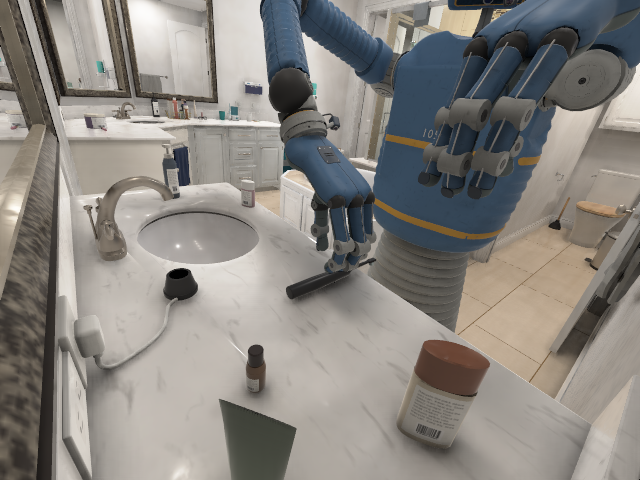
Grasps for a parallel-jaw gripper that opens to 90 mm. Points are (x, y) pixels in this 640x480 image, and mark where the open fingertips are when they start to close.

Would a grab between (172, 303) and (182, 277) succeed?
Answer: Yes

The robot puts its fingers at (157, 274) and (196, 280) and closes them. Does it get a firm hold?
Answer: No

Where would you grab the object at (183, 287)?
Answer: [[162, 284], [196, 296]]

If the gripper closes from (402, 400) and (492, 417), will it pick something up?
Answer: No

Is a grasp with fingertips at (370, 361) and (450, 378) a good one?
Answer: No

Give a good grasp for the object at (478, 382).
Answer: [[407, 361], [489, 388]]

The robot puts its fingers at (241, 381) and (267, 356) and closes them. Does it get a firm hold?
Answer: Yes

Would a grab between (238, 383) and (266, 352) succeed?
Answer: Yes

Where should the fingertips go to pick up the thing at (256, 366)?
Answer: [[237, 370], [273, 367]]

